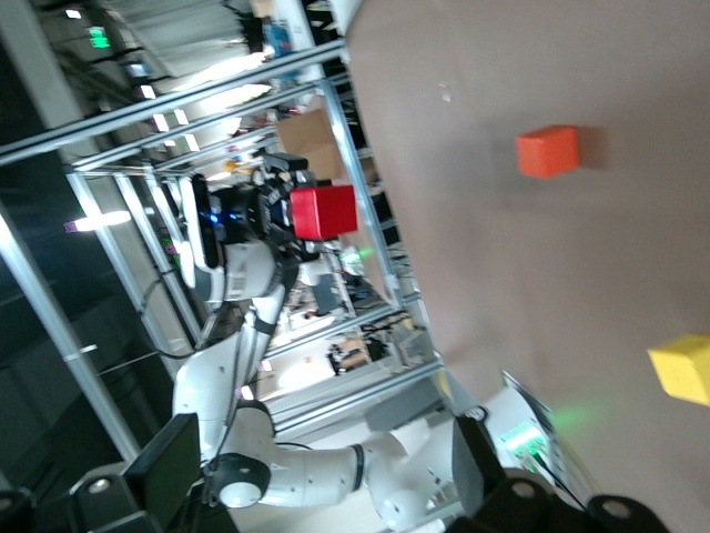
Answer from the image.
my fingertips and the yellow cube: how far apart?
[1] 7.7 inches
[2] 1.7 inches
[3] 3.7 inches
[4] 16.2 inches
4
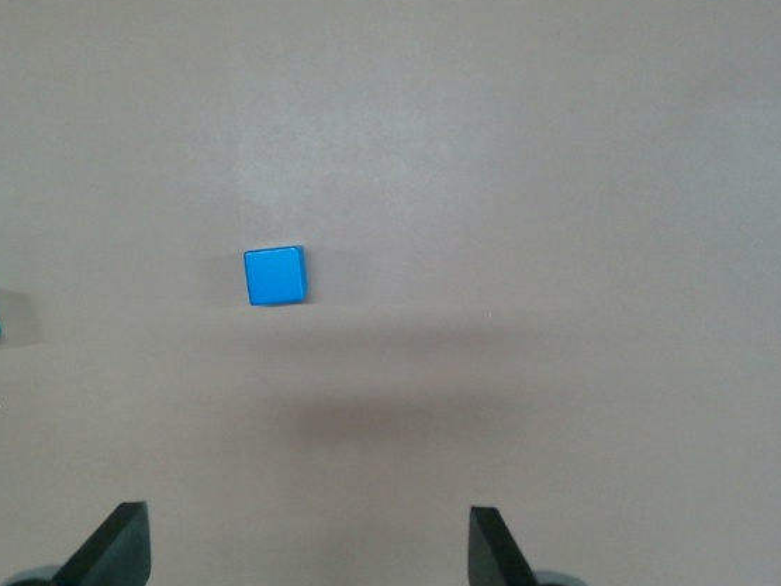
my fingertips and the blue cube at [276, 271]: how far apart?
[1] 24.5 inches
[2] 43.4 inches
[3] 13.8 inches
3
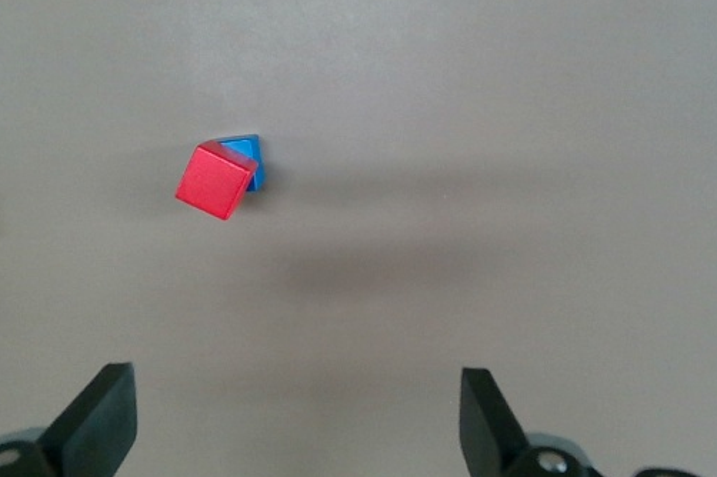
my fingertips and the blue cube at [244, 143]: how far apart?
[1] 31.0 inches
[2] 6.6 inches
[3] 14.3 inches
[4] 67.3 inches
3
